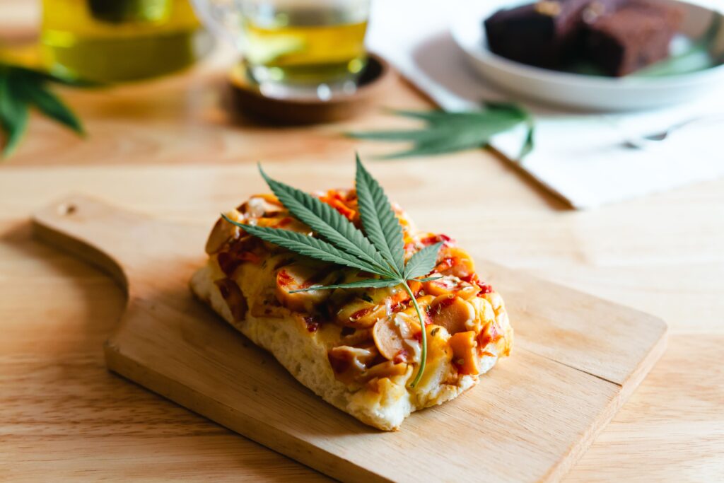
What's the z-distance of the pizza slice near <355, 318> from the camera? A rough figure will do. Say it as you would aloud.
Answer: forty-eight centimetres
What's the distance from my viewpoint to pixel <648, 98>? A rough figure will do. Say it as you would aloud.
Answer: seventy-two centimetres
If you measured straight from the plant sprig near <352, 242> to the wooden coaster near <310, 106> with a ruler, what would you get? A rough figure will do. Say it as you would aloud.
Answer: twenty-four centimetres
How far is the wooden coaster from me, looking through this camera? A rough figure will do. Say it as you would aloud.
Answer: seventy-three centimetres
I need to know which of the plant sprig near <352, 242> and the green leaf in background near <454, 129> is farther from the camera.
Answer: the green leaf in background
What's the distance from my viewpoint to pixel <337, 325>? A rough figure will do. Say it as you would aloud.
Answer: forty-nine centimetres
